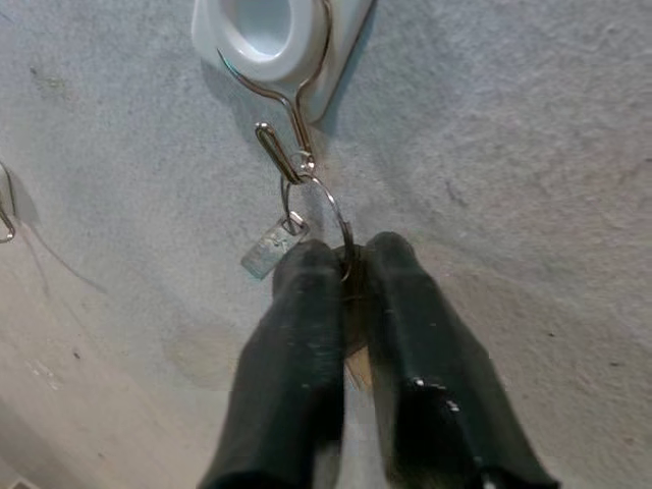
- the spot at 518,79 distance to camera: 3.0 inches
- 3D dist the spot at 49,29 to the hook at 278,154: 3.8 inches
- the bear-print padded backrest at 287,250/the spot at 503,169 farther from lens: Not in frame
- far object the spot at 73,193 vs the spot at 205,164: The spot at 73,193
